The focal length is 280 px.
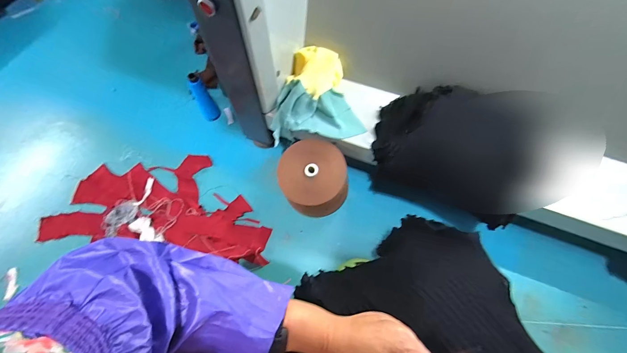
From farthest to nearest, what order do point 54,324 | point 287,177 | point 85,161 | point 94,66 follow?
point 94,66 → point 85,161 → point 287,177 → point 54,324

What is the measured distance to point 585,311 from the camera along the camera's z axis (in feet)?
2.287

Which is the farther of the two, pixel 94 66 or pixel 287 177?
pixel 94 66

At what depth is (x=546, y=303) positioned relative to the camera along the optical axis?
0.737 metres

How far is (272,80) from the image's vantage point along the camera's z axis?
0.645m

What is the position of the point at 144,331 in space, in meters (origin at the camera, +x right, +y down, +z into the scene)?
(-0.122, 0.112, 0.202)

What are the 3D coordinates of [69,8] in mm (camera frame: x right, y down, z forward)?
(-1035, -713, 1187)

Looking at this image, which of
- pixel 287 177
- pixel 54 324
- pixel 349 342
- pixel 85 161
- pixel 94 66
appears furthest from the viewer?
pixel 94 66

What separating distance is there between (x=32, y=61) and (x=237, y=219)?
1055 millimetres

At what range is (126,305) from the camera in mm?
195

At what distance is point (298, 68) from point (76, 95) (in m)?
0.838

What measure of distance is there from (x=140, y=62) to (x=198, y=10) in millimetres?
826

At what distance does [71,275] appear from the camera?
0.187 m

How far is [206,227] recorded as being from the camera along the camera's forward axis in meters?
0.763

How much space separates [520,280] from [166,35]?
1579 mm

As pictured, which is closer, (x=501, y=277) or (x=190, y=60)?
(x=501, y=277)

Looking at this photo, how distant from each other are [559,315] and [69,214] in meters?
1.363

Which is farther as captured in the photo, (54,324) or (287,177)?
(287,177)

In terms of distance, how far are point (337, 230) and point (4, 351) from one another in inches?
26.60

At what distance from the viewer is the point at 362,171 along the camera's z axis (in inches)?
33.80

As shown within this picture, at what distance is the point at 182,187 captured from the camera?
84.4cm

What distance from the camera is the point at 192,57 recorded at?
121.3 centimetres

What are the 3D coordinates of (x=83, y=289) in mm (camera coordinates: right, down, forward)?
(-153, 75, 186)
